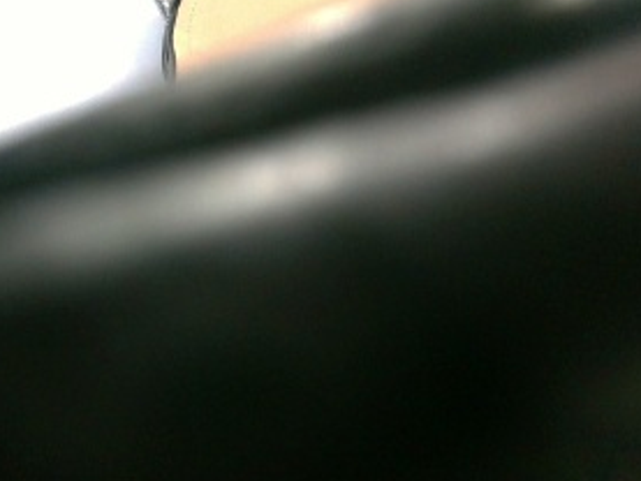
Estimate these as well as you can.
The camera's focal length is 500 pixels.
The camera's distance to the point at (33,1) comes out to 176 millimetres.
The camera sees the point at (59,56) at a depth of 163 millimetres.
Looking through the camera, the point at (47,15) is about 173 millimetres away.
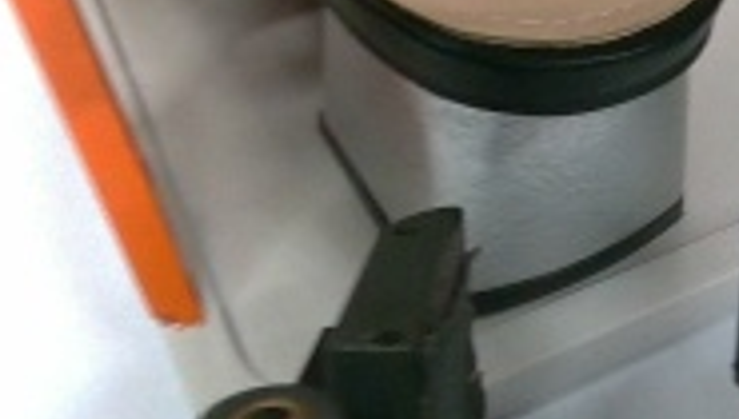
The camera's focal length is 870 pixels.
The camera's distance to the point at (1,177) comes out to 177 millimetres.
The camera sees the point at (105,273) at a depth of 162 millimetres.
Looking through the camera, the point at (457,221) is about 116 millimetres away.
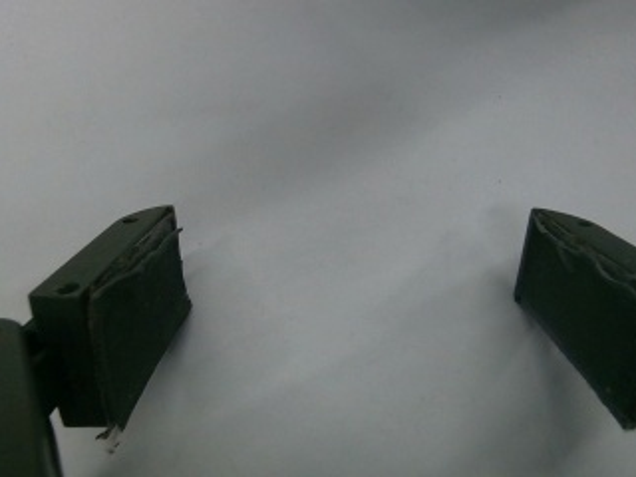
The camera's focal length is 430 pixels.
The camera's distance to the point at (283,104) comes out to 128 millimetres.
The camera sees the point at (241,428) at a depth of 90 millimetres.
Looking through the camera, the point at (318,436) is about 89 millimetres away.
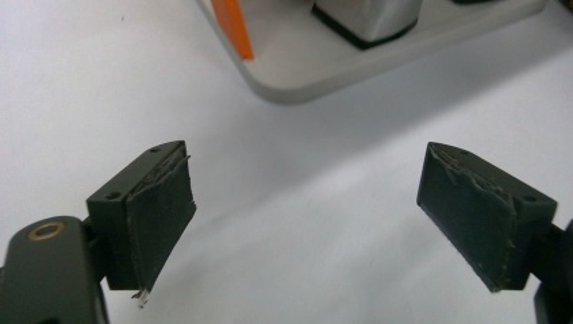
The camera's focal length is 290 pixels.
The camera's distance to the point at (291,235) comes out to 124 millimetres.
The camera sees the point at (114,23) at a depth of 188 millimetres.
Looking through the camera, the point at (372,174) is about 140 millimetres away.
